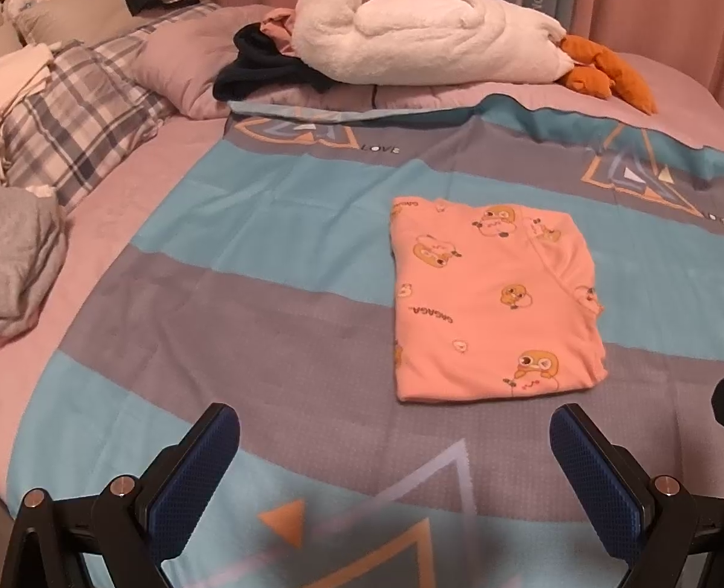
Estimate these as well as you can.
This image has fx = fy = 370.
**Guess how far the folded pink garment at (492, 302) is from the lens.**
Around 0.292 metres.

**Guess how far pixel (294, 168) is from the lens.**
Around 0.502 metres.

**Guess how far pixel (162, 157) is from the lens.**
Around 0.588 metres.

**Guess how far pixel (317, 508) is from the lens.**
Around 0.214 metres.

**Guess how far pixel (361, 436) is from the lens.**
Around 0.249 metres.

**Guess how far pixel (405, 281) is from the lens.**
Around 0.302 metres.

